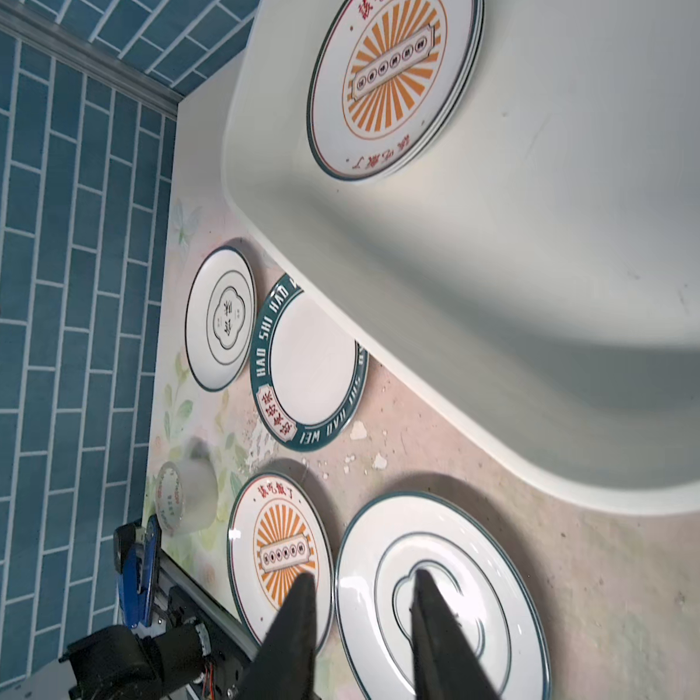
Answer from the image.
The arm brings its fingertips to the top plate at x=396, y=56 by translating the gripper 3.9 centimetres to the right, 15.7 centimetres up and 35.4 centimetres forward.
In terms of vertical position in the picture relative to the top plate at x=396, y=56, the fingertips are further down.
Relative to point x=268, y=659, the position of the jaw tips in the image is higher.
